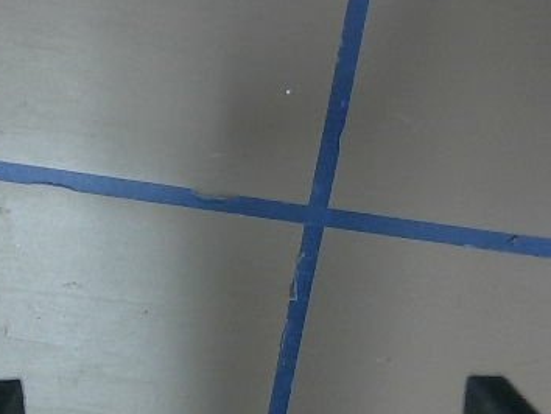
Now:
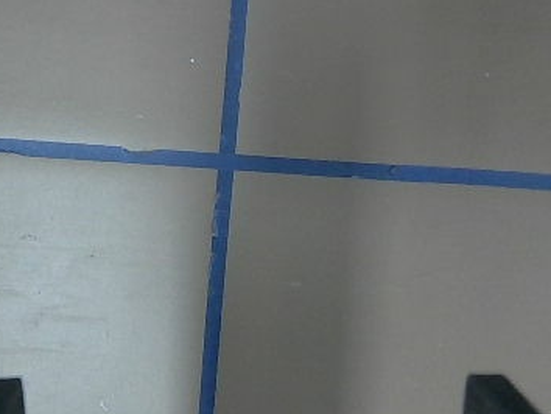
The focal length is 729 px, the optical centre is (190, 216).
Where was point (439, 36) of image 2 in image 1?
out of view
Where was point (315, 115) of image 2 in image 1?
[429, 170]
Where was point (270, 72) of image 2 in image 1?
[381, 114]
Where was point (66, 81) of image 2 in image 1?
[131, 106]
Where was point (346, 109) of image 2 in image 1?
[468, 165]
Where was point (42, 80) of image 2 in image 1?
[103, 102]
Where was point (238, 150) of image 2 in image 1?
[332, 203]
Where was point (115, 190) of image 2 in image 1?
[180, 239]
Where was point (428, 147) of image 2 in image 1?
out of view
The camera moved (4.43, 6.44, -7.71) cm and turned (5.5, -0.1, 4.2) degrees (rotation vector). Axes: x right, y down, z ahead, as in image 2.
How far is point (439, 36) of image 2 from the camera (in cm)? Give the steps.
Match in image 1: out of view, so can't triangulate
Depth: about 43.4 cm
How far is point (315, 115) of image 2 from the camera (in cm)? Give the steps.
Match in image 1: (429, 170)
Lens distortion: small
Without the rotation = (429, 170) rotated by (-5.5, 0.1, -4.2) degrees = (428, 223)
Parallax in x = 428 - 315 = 113 px
Pixels from centre = 428 - 190 = 238 px
Depth = (focal length * move right - pixels from centre * move ahead) / parallax = (729 * 4.43 - 238 * (-7.71)) / 113 = (3229.47 - (-1834.98)) / 113 = 5064.45 / 113 = 44.8 cm
